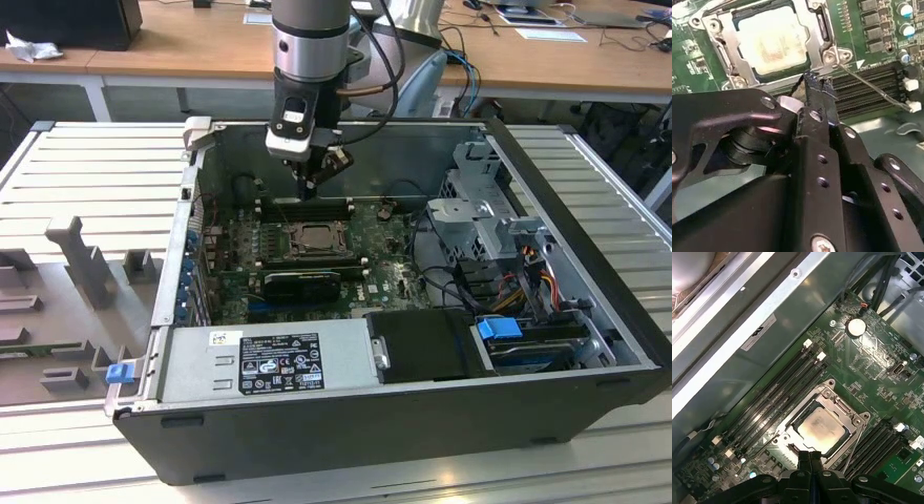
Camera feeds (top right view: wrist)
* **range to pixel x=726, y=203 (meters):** 0.07
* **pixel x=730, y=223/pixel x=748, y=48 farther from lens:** pixel x=748, y=48
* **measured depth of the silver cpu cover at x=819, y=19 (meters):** 0.21
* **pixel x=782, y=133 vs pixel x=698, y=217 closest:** pixel x=698, y=217
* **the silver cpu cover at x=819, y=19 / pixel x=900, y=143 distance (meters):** 0.11
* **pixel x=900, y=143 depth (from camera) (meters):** 0.24
